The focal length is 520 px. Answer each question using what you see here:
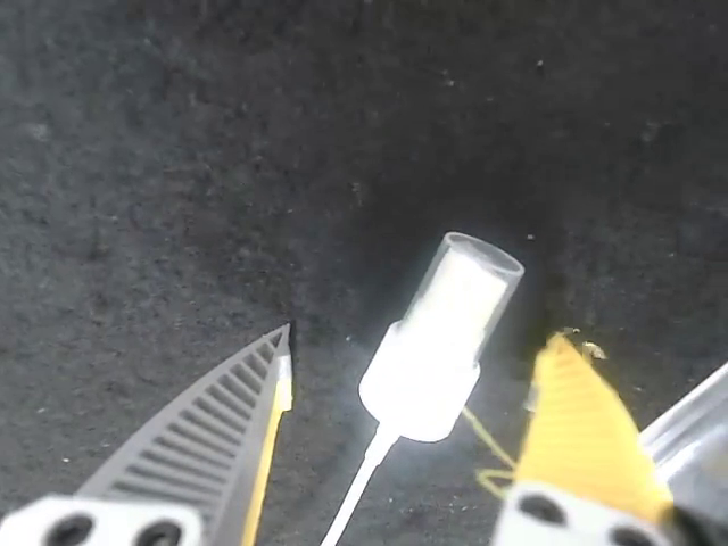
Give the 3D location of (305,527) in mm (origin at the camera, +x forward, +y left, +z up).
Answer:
(176, 16, -89)

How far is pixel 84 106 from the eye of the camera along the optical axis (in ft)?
0.433

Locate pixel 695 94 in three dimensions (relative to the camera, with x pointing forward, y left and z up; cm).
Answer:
(10.7, -7.1, 3.5)

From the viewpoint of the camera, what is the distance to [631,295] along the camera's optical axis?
0.126 m

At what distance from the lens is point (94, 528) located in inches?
2.70

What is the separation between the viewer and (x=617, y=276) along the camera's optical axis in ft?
0.409

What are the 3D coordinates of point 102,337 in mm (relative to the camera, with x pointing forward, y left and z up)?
(160, 77, -22)

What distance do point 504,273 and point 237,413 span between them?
6.3 centimetres

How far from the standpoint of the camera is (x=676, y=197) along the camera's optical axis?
0.378 feet

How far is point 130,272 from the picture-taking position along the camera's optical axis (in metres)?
0.149

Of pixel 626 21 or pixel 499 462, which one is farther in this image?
pixel 499 462

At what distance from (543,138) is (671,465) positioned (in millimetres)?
93

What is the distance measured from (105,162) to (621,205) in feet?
0.423

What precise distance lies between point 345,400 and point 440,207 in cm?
6.5

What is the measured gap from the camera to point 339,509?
17.0 cm

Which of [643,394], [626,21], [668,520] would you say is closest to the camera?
[668,520]

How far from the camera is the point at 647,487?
76 mm

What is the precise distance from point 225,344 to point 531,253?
90 mm

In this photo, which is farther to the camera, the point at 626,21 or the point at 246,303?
the point at 246,303

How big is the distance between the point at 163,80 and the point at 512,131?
84 millimetres

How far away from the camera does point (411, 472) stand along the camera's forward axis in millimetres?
158

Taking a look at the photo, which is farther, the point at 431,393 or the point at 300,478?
the point at 300,478

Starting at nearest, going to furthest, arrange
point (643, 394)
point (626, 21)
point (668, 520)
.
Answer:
point (668, 520) → point (626, 21) → point (643, 394)
